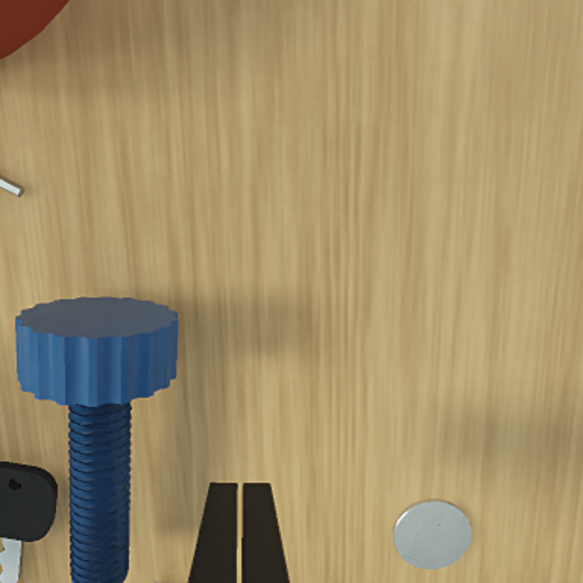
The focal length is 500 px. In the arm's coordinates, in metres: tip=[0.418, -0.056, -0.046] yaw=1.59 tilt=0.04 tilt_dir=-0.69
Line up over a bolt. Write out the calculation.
Bolt: at (94, 372)
Where the gripper would land: (245, 425)
Gap right in the picture ≈ -0.032 m
Gap up in the picture ≈ 0.031 m
Picture right, in the arm's axes = (cos(yaw), sin(yaw)) = (cos(1.59), sin(1.59)) = (-0.019, 1.000)
Picture up, in the arm's axes = (-sin(yaw), cos(yaw)) = (-1.000, -0.019)
Move = gap right × picture right + gap up × picture up = -0.032 × (-0.019, 1.000) + 0.031 × (-1.000, -0.019) = (-0.030, -0.033) m
New position = tip + move = (0.418, -0.056) + (-0.030, -0.033) = (0.388, -0.089) m
Distance to move = √((-0.030)² + (-0.033)²) = 0.045 m
Lined up already (within 0.02 m)? 0.045 ≥ 0.02, so no
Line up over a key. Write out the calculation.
Key: at (14, 509)
Where the gripper would land: (245, 425)
Gap right in the picture ≈ -0.071 m
Gap up in the picture ≈ -0.029 m
Picture right, in the arm's axes = (cos(yaw), sin(yaw)) = (cos(1.59), sin(1.59)) = (-0.019, 1.000)
Picture up, in the arm's axes = (-sin(yaw), cos(yaw)) = (-1.000, -0.019)
Move = gap right × picture right + gap up × picture up = -0.071 × (-0.019, 1.000) + (-0.029) × (-1.000, -0.019) = (0.030, -0.070) m
New position = tip + move = (0.418, -0.056) + (0.030, -0.070) = (0.448, -0.126) m
Distance to move = √(0.030² + (-0.070)²) = 0.076 m
Lined up already (within 0.02 m)? 0.076 ≥ 0.02, so no
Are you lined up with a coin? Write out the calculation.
Coin: at (431, 533)
Where the gripper would land: (245, 425)
Gap right in the picture ≈ 0.057 m
Gap up in the picture ≈ -0.033 m
Picture right, in the arm's axes = (cos(yaw), sin(yaw)) = (cos(1.59), sin(1.59)) = (-0.019, 1.000)
Picture up, in the arm's axes = (-sin(yaw), cos(yaw)) = (-1.000, -0.019)
Move = gap right × picture right + gap up × picture up = 0.057 × (-0.019, 1.000) + (-0.033) × (-1.000, -0.019) = (0.032, 0.058) m
New position = tip + move = (0.418, -0.056) + (0.032, 0.058) = (0.450, 0.002) m
Distance to move = √(0.032² + 0.058²) = 0.066 m
Lined up (within 0.02 m)? 0.066 ≥ 0.02, so no
